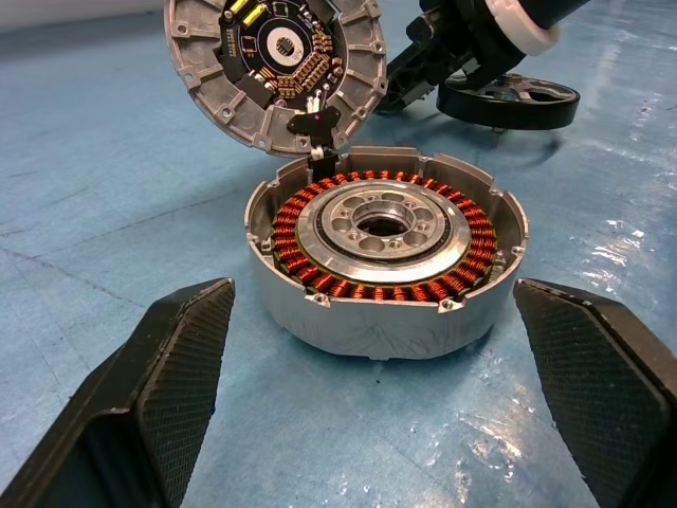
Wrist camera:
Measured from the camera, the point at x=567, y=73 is 35.2 centimeters away.
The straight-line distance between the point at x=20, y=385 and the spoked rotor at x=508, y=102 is 25.8 centimeters.
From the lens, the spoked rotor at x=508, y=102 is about 23.6 centimeters away.
